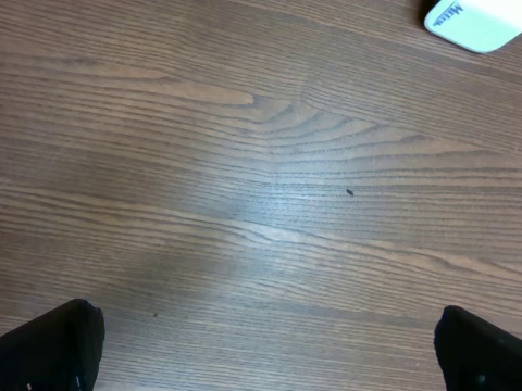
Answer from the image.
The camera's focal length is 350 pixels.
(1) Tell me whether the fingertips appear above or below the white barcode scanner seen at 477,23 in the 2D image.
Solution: below
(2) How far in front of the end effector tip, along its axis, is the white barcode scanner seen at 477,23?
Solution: 31.3 centimeters
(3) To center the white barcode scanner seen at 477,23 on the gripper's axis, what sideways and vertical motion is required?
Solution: 20.8 centimeters right, 7.4 centimeters up
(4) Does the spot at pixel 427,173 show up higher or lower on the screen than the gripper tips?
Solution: higher
